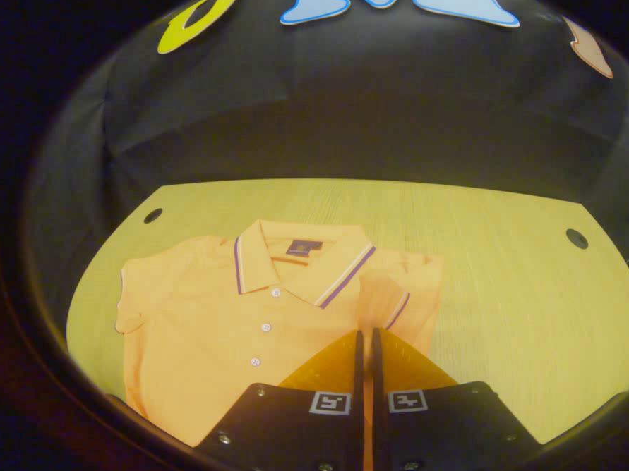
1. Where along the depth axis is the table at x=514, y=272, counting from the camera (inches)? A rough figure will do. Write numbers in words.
Seven inches
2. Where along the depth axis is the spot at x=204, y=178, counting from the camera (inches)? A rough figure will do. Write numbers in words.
Eighteen inches
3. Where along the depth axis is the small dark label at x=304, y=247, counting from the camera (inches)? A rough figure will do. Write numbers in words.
Eleven inches
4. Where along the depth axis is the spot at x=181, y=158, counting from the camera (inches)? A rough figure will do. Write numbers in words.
Seventeen inches
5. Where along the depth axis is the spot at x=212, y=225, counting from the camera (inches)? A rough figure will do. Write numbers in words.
Fourteen inches
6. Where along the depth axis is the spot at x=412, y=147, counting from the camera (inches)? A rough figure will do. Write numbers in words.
Twelve inches
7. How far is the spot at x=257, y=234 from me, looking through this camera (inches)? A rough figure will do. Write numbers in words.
Twelve inches
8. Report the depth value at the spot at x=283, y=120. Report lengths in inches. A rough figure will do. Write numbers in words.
Thirteen inches
